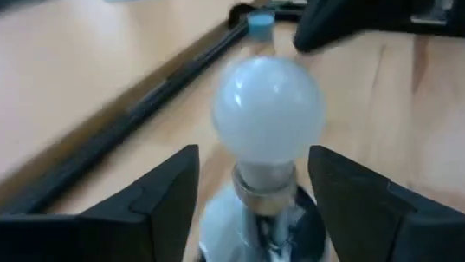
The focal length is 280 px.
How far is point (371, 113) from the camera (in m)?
0.333
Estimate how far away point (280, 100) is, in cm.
12.6
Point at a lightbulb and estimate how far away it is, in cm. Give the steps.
Position in the image: (268, 104)
Endpoints: (254, 58), (283, 165)
Size in pixels = sqrt((283 - 254)**2 + (165 - 58)**2) = 111 px
True size ~ 5.3 cm
Distance = focal length * true size / size in pixels = 280 * 5.3 / 111 = 13.4 cm
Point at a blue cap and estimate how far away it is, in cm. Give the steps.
Position in the image: (260, 18)
Endpoints: (248, 26), (273, 26)
Size in pixels = 273 - 248 = 25 px
True size ~ 4.4 cm
Distance = focal length * true size / size in pixels = 280 * 4.4 / 25 = 49.3 cm
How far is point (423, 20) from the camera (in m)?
0.485
